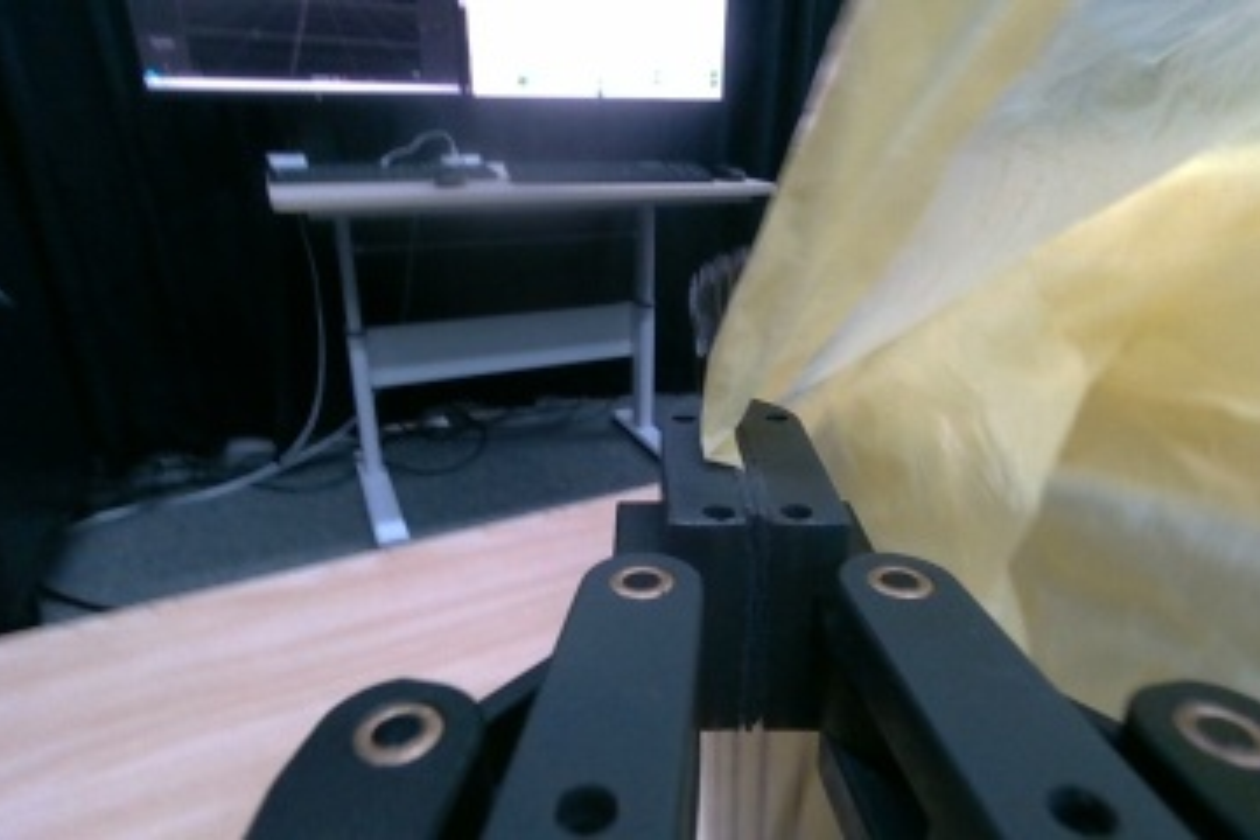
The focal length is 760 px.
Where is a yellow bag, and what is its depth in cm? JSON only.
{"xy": [978, 267], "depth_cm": 12.2}
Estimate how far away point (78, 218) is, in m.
1.617
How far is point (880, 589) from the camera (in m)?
0.074
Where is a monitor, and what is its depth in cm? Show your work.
Position in the image: (320, 47)
Edge pixels: (138, 47), (463, 47)
Span in the image = 463 - 138 = 325 px
Real span ≈ 60.0 cm
Depth = focal length * real span / span in the image = 760 * 60.0 / 325 = 140.3 cm
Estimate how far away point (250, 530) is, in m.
1.641
